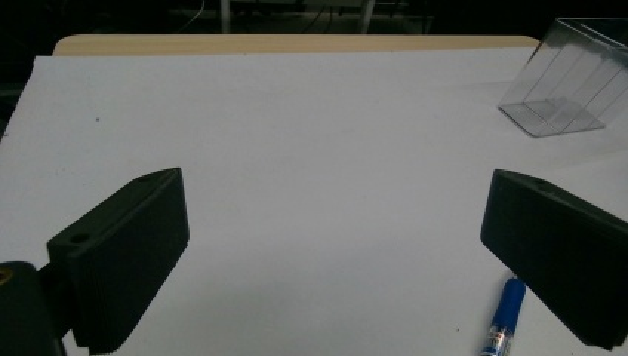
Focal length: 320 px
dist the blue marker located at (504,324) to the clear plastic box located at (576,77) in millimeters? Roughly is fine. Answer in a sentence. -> A straight line from the blue marker located at (504,324) to the clear plastic box located at (576,77) would be 256 millimeters long.
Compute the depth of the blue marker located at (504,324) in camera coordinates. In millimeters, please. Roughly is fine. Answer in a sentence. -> The camera depth at the blue marker located at (504,324) is 185 millimeters.
